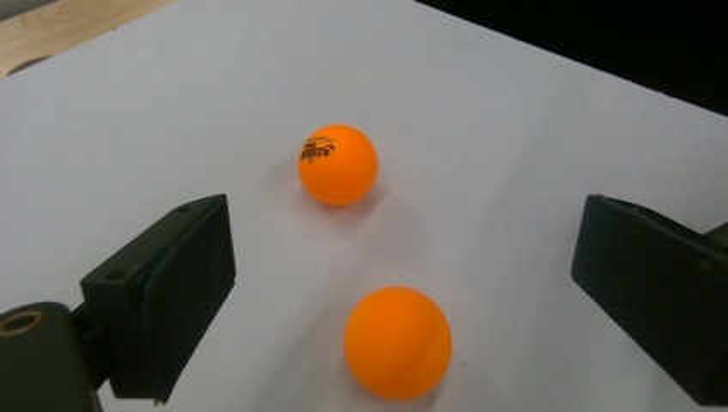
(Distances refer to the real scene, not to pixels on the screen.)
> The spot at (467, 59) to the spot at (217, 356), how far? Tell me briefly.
0.266 meters or so.
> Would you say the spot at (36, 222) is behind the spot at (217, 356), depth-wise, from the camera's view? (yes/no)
Yes
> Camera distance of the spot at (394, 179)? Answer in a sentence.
I'd estimate 0.213 meters.
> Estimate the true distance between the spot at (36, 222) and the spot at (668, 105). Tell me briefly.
About 0.409 meters, straight-line.
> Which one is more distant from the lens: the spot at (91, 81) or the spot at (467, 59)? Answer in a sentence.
The spot at (467, 59) is further.
